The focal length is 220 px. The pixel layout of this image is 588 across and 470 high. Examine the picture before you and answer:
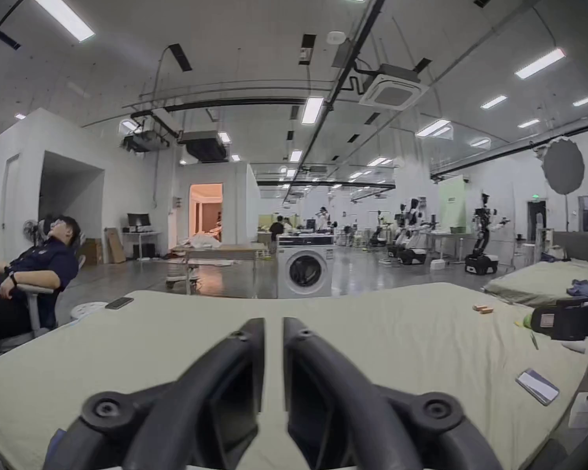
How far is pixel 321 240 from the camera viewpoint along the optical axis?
7.775 ft

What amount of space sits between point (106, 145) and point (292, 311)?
603.3 cm

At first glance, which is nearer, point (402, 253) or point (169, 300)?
point (169, 300)

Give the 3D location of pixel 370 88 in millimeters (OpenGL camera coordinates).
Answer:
(1403, 2525, -3199)

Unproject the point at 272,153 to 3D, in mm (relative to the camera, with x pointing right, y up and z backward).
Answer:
(-856, 3420, -8908)

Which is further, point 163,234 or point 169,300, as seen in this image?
point 163,234

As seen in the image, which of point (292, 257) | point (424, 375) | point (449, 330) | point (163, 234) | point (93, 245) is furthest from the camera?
point (163, 234)

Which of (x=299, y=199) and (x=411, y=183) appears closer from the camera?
(x=411, y=183)

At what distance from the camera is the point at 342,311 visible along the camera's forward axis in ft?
3.21

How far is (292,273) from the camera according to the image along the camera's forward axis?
2.39m

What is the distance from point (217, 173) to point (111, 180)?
3482mm

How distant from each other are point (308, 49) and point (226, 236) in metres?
6.10

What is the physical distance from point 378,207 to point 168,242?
793.6cm

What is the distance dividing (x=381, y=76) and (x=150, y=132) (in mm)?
5859

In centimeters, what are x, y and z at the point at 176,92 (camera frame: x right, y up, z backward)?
(-364.4, 453.4, -540.8)

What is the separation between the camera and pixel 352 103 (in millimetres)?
7023

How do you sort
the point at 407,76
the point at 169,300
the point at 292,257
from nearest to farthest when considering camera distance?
the point at 169,300 < the point at 292,257 < the point at 407,76

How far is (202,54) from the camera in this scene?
4.10 m

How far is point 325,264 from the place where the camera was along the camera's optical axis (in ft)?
7.83

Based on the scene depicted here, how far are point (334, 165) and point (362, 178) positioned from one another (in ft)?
4.37

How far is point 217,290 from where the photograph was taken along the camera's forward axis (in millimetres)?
3128

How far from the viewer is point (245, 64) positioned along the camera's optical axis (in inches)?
187.47

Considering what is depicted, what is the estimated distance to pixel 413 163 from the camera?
22.670 feet
